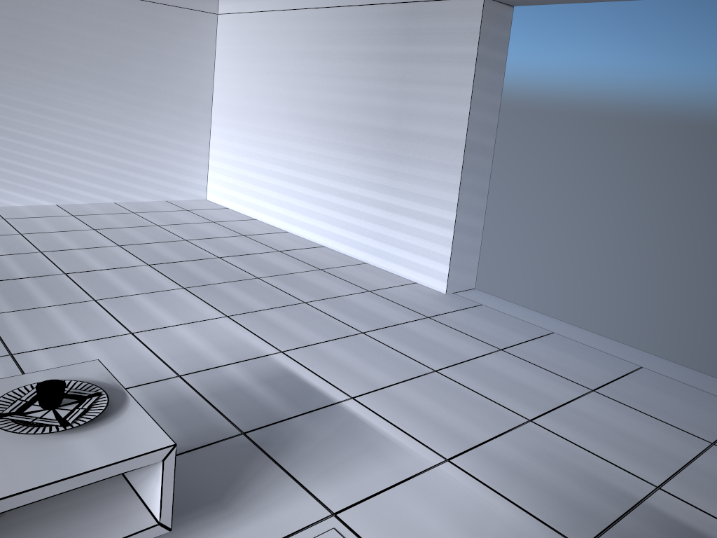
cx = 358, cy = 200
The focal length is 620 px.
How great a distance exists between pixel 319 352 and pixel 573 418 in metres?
1.37

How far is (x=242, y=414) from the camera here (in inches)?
107

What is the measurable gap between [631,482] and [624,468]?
10 cm

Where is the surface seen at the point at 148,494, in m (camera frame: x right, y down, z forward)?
(-0.63, 0.88, 1.85)

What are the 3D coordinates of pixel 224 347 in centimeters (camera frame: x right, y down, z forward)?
(-74, 81, 340)

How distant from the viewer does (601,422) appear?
9.83 ft

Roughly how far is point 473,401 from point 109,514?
1817 millimetres

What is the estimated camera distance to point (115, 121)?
672 cm

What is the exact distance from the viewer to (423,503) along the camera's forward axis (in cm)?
225

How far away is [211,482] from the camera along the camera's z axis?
88.2 inches

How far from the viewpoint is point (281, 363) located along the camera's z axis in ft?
10.8

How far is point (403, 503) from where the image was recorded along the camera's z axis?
2234mm

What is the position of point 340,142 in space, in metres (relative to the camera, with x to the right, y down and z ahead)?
(-0.16, -0.53, 5.67)

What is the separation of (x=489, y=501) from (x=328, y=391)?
38.5 inches

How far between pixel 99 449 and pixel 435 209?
344 cm

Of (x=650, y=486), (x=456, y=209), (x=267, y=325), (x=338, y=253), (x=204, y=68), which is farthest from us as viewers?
(x=204, y=68)

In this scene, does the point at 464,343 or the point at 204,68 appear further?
the point at 204,68

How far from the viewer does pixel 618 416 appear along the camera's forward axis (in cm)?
307

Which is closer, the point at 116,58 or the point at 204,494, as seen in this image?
the point at 204,494

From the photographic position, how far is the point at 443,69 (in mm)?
4726

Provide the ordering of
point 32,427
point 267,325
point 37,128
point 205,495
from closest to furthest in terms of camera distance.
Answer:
1. point 32,427
2. point 205,495
3. point 267,325
4. point 37,128

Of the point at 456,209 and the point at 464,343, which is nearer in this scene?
the point at 464,343

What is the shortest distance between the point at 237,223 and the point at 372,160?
1.88 meters
